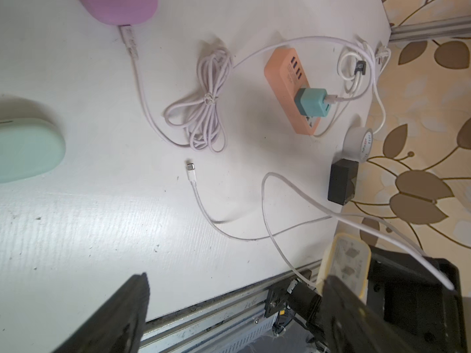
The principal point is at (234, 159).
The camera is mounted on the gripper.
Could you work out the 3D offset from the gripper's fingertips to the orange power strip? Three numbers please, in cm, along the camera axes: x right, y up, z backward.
9.2, 15.5, -25.6
